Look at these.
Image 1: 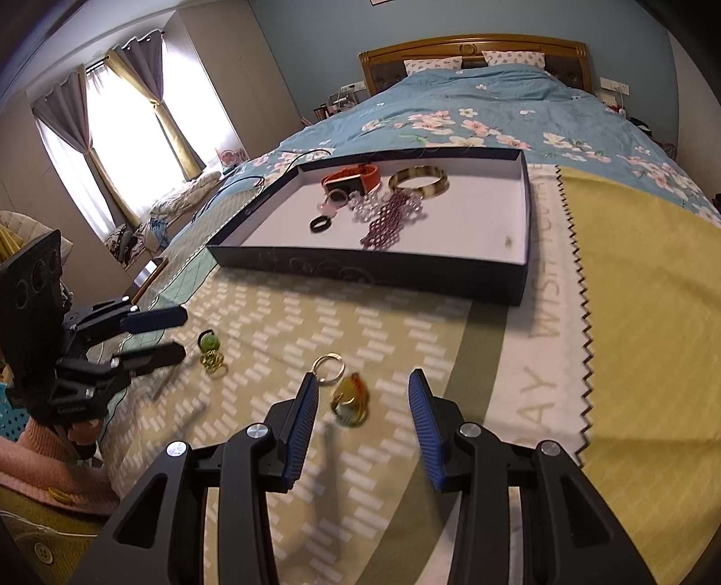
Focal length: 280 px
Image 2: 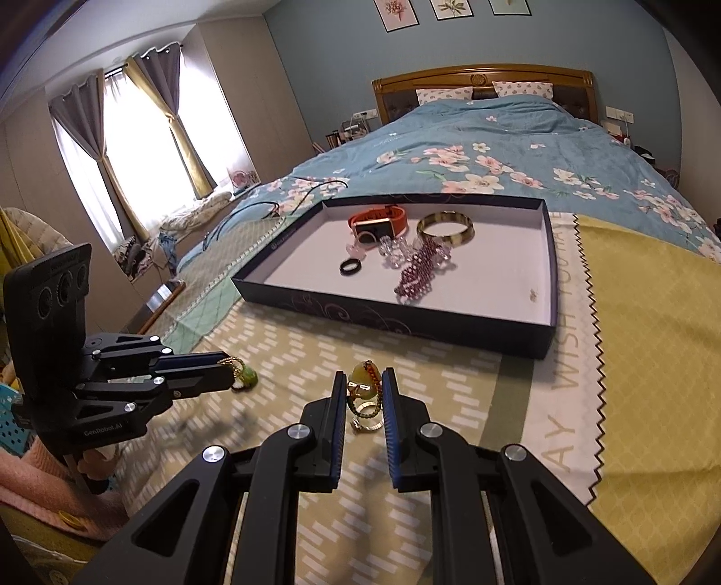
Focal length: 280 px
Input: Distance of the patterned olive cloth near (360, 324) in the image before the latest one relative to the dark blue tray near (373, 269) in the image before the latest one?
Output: A string stretched from the dark blue tray near (373, 269) in the image before the latest one to the patterned olive cloth near (360, 324) in the image before the latest one would measure 4 cm.
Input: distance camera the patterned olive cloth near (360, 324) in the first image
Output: Along the camera's viewing axis, the patterned olive cloth near (360, 324) in the first image is 17 cm out.
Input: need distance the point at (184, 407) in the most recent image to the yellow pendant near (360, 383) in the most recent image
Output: A straight line from the point at (184, 407) in the most recent image to the yellow pendant near (360, 383) in the most recent image would be 19 cm long.
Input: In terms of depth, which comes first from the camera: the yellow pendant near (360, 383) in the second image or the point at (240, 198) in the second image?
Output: Of the two, the yellow pendant near (360, 383) in the second image and the point at (240, 198) in the second image, the one nearest the camera is the yellow pendant near (360, 383) in the second image.
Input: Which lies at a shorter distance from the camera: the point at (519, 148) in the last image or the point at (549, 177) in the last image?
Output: Weighing the point at (519, 148) in the last image against the point at (549, 177) in the last image for camera distance, the nearer is the point at (549, 177) in the last image.
